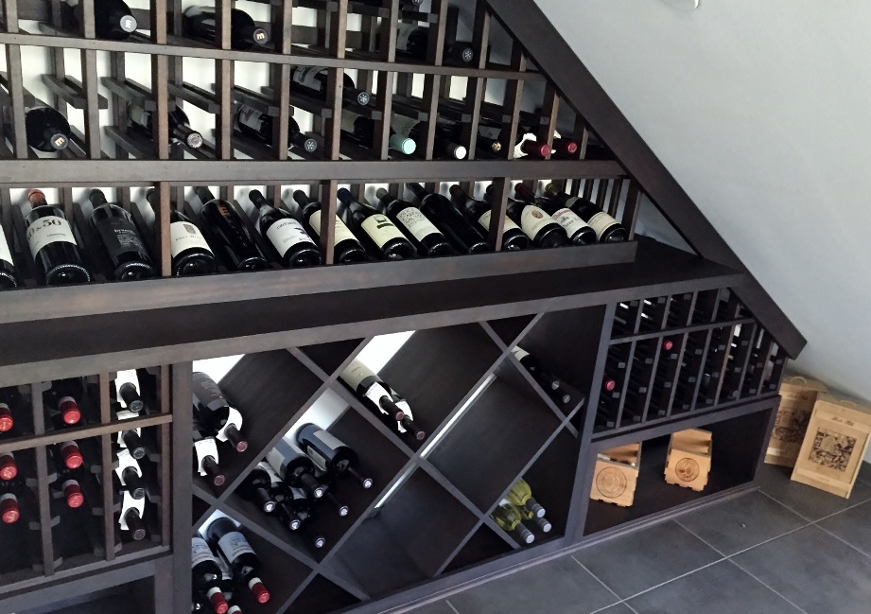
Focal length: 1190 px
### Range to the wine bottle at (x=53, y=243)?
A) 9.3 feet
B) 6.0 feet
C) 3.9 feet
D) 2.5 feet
A

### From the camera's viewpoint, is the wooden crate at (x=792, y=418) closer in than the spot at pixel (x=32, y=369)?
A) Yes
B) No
B

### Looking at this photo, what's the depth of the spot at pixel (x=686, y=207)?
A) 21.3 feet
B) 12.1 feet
B

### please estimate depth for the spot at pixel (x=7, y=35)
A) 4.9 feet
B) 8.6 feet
B

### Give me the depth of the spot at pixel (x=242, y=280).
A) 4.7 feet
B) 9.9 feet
B

